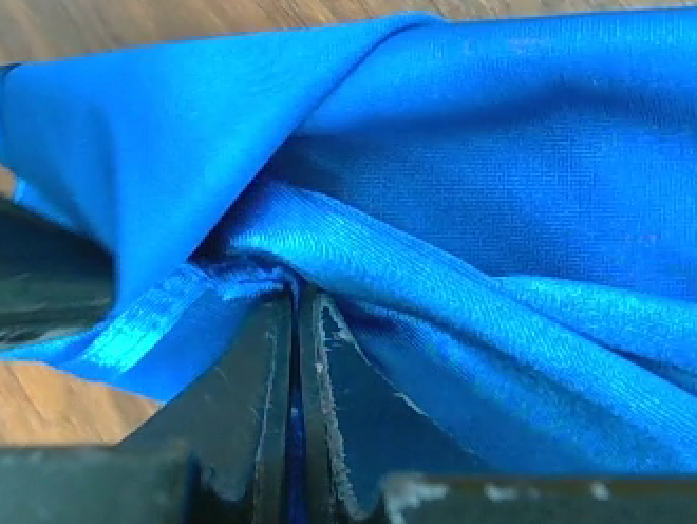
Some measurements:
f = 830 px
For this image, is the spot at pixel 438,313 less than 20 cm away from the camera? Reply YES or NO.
YES
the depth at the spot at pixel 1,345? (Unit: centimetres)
approximately 12 cm
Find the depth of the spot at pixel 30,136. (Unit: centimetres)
approximately 14 cm
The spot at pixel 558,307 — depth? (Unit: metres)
approximately 0.13 m
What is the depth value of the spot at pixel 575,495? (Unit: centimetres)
approximately 3 cm
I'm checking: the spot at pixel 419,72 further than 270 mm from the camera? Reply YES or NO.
NO
